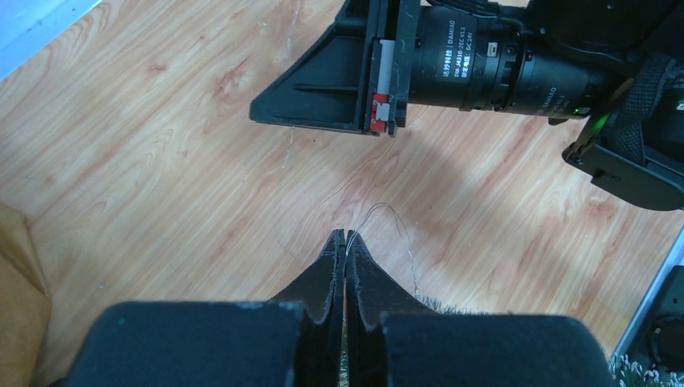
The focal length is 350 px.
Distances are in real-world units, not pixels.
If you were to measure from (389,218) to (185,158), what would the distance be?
22.4 centimetres

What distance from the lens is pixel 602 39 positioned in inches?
6.09

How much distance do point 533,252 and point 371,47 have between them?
34.8 cm

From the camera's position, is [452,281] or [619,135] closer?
[619,135]

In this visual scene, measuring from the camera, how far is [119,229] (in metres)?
0.34

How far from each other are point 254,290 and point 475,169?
0.29 m

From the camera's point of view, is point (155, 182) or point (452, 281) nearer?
point (155, 182)

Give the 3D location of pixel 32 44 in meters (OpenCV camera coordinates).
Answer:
(-0.313, -0.151, 0.343)

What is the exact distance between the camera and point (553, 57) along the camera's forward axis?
17.9cm

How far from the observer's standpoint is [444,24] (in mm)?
188

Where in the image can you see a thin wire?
[392,211]

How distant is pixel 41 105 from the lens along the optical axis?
33.6 cm

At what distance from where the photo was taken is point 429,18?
7.47 inches

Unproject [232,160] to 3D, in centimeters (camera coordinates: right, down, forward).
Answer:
(-12.1, -3.8, 36.5)

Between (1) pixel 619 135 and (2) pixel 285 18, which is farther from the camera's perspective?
(2) pixel 285 18

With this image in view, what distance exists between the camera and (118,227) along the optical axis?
336 mm

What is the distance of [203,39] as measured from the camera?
14.73 inches

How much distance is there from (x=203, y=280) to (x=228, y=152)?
0.436 ft
